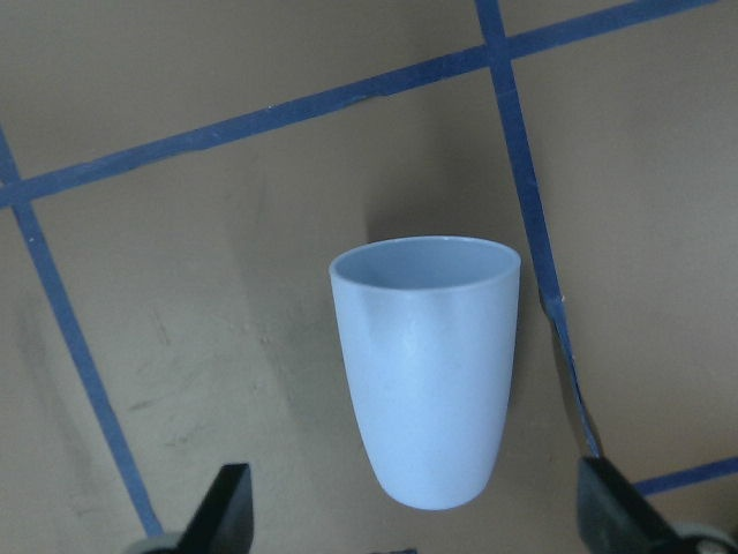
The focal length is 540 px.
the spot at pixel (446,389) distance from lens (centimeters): 21
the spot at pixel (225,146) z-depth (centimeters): 25
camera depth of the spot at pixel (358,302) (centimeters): 21
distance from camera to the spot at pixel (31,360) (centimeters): 28
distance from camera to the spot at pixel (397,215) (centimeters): 26
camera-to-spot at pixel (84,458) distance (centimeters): 29
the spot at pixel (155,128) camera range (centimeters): 25
